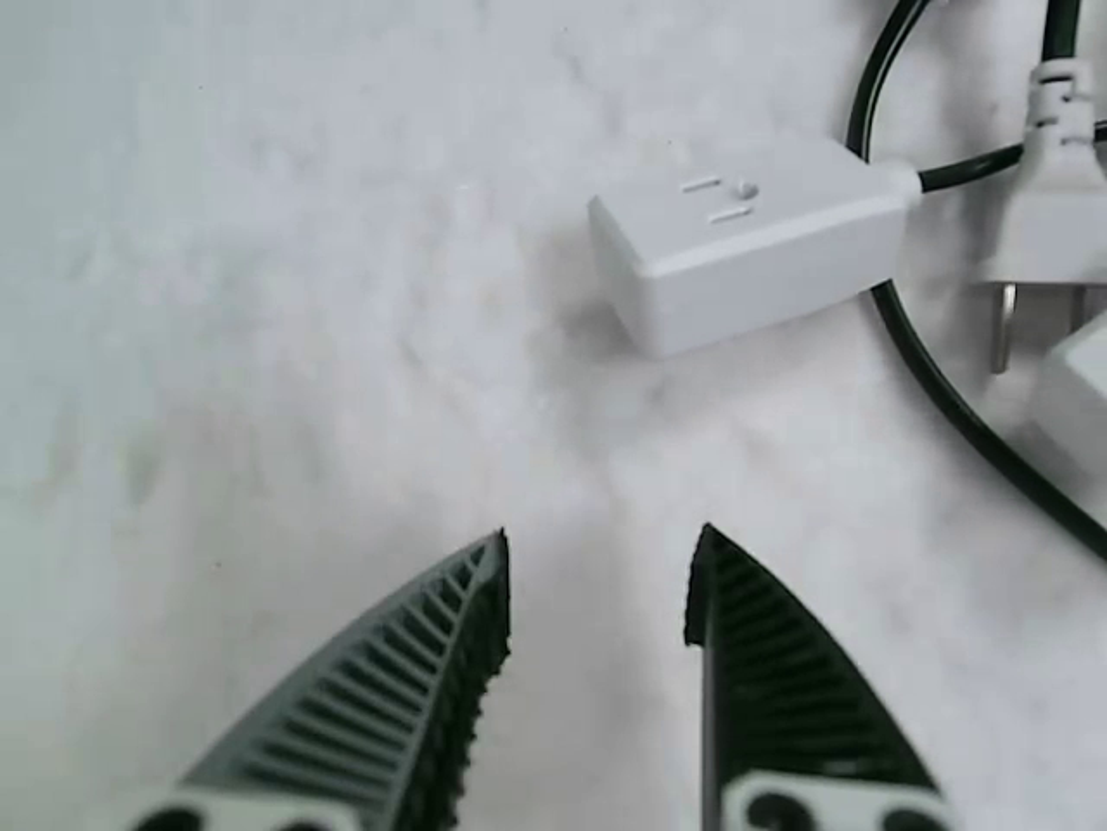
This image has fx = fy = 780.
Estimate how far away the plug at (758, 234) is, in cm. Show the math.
Physical size ≈ 5.2 cm
Endpoints: (603, 281), (918, 187)
Size in pixels = √((918 − 603)² + (281 − 187)²) = 329 px
Depth = focal length × physical size / size in pixels = 780 × 5.2 / 329 = 12.3 cm
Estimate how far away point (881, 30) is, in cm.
14.2
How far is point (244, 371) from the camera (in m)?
0.158
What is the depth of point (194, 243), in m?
0.167
